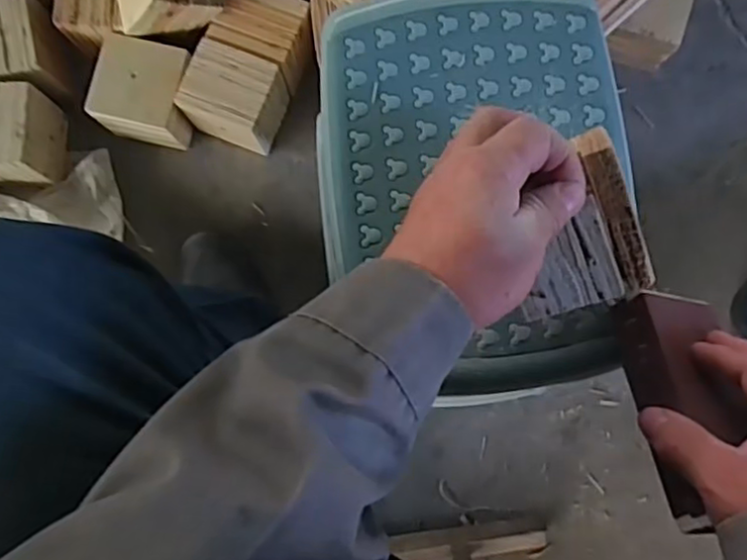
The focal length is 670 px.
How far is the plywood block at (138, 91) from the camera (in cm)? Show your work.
Opposite edges: (84, 104), (192, 130)
True size ≈ 13.1 cm
Size in pixels = √((192 − 84)² + (130 − 104)²) = 111 px
Distance from the camera = focal length × true size / size in pixels = 670 × 13.1 / 111 = 79.1 cm
